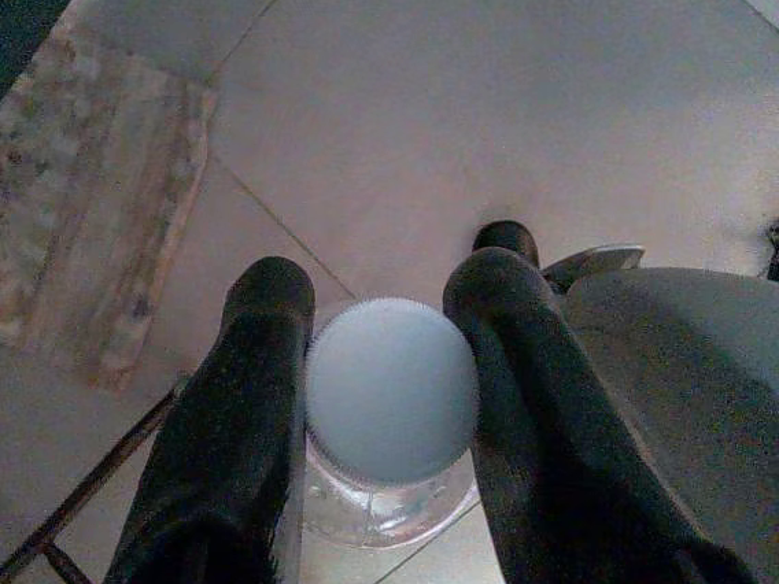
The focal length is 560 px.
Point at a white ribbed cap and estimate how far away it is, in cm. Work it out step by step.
Location: (390, 363)
Edges: (392, 299), (392, 483)
Apparent span = 483 - 299 = 184 px
Real span ≈ 2.6 cm
Depth = focal length · real span / apparent span = 560 · 2.6 / 184 = 7.9 cm
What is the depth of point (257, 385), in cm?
6.8
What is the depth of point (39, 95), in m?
0.661
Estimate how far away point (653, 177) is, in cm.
54.9
